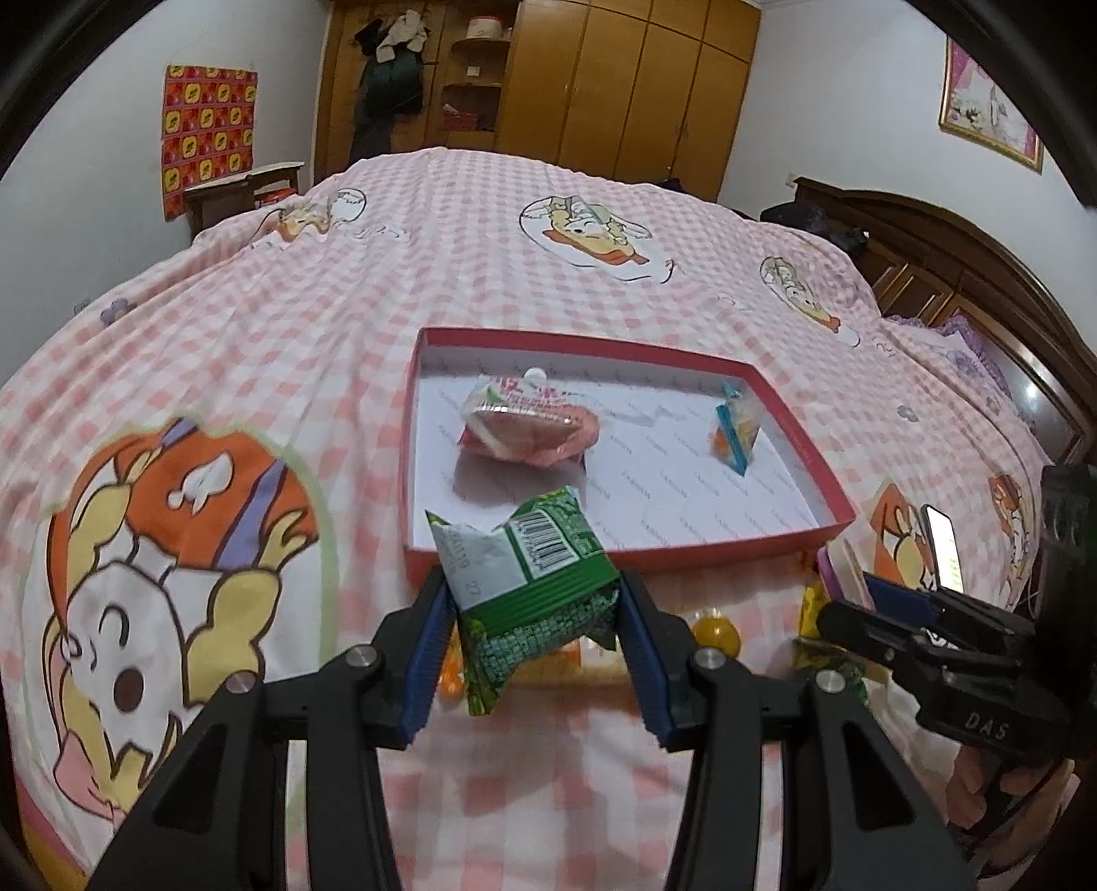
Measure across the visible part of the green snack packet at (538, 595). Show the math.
Physical size ≈ 4.1 cm
Opposite edges: (459, 612), (618, 578)
Apparent size = √((618 − 459)² + (612 − 578)²) = 163 px
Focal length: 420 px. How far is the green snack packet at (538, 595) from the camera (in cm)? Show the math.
Depth = focal length × physical size / apparent size = 420 × 4.1 / 163 = 10.6 cm
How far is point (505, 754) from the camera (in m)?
0.140
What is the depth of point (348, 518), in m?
0.183
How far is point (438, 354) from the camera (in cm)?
27.8
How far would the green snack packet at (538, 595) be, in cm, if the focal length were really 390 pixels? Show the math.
Depth = focal length × physical size / apparent size = 390 × 4.1 / 163 = 9.8 cm
